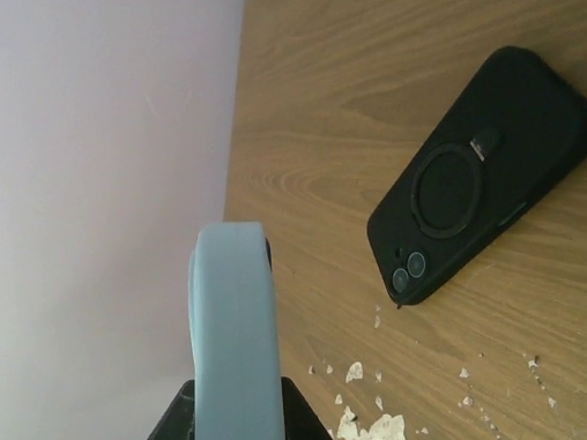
### Report the longest visible dimension of the phone. Reply in plain English.
The overall length of the phone works out to 15.0 centimetres.

### What depth does the camera see the phone at? Reply in plain English.
The camera depth at the phone is 21.5 centimetres.

